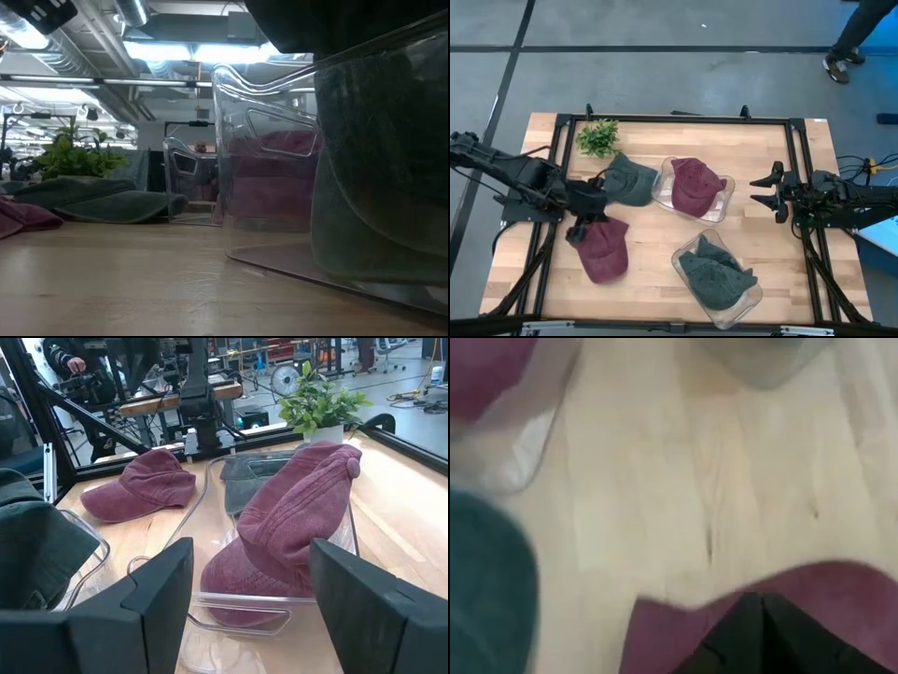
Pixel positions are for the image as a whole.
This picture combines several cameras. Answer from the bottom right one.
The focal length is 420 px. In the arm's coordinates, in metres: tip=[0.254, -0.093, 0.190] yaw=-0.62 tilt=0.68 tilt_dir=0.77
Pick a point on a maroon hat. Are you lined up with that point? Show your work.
Maroon hat: pixel (687, 624)
Where the gripper would land if lowered vertically: (696, 653)
Error right in the picture ≈ -0.008 m
Error up in the picture ≈ 0.019 m
Picture right, in the arm's axes = (cos(yaw), sin(yaw)) = (cos(-0.62), sin(-0.62)) = (0.814, -0.581)
Picture up, in the arm's axes = (-sin(yaw), cos(yaw)) = (0.581, 0.814)
Move = error right × picture right + error up × picture up = -0.008 × (0.814, -0.581) + 0.019 × (0.581, 0.814) = (0.005, 0.020) m
Target = tip + move = (0.254, -0.093) + (0.005, 0.020) = (0.259, -0.073) m
Length of the move = √(0.005² + 0.020²) = 0.021 m
Lined up (within 0.02 m)? 0.021 ≥ 0.02, so no
